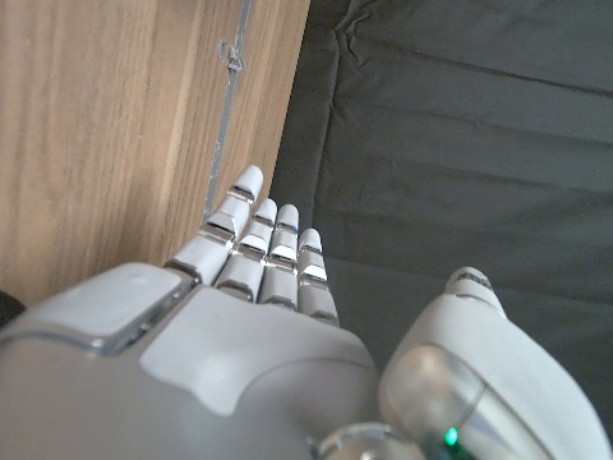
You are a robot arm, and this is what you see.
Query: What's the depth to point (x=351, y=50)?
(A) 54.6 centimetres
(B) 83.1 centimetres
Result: (A) 54.6 centimetres
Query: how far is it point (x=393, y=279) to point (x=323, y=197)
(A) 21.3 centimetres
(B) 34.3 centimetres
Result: (A) 21.3 centimetres
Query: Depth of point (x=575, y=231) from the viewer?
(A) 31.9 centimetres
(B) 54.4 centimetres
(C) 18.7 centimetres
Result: (B) 54.4 centimetres
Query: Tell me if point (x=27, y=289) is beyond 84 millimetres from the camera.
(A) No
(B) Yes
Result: (B) Yes
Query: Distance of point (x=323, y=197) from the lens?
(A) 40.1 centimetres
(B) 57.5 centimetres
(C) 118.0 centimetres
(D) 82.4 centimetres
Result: (B) 57.5 centimetres
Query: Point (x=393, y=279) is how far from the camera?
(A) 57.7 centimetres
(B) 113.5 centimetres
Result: (A) 57.7 centimetres
